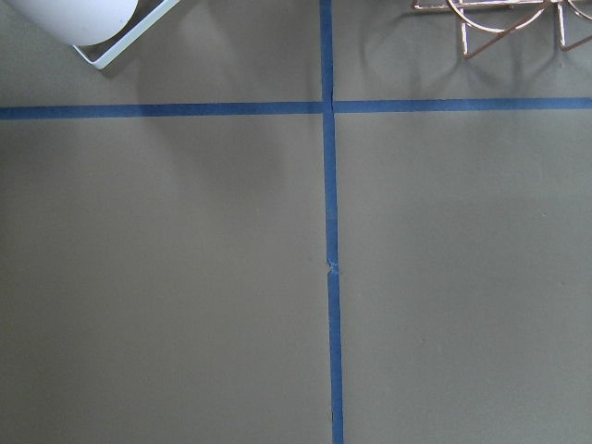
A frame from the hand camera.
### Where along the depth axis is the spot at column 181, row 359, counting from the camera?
36.1 centimetres

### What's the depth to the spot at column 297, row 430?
37.3 centimetres

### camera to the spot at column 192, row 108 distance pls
35.1 centimetres

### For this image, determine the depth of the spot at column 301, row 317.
36.7 centimetres

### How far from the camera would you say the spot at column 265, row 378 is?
36.8 centimetres

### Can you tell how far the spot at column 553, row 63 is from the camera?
37.3 centimetres

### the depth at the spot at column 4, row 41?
33.7 centimetres

